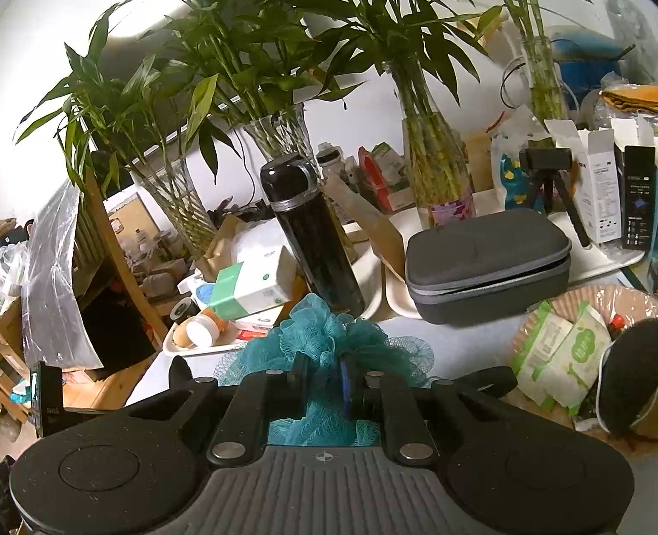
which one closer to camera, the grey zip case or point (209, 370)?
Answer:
the grey zip case
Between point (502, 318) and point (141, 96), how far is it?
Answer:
59.7 centimetres
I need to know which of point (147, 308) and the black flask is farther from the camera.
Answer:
point (147, 308)
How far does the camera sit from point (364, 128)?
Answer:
93.2 centimetres
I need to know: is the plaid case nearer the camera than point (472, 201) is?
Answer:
not in view
